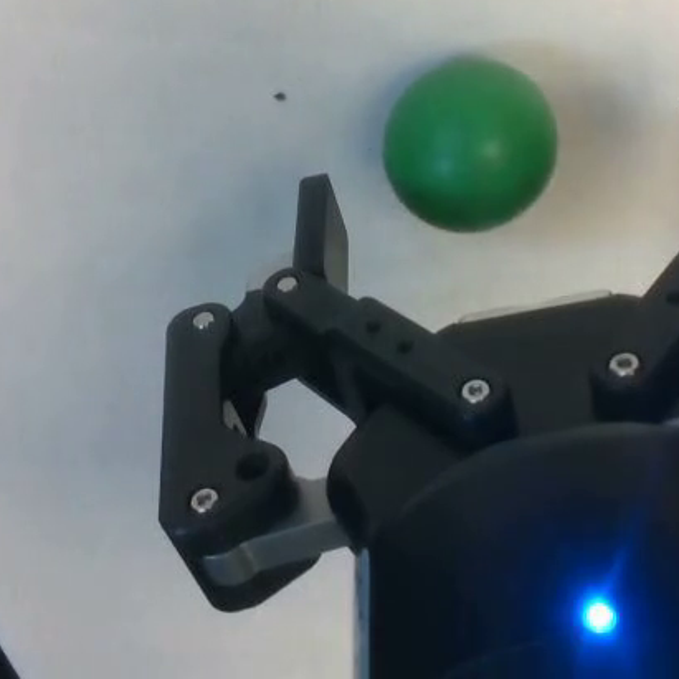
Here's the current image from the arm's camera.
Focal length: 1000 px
Input: From the camera, how far is the green ball, in inches? Roughly is fine.
Output: 9
Input: Planning a pinch grasp: is the green ball narrower than the 4.2 inches finger gap?
Output: yes
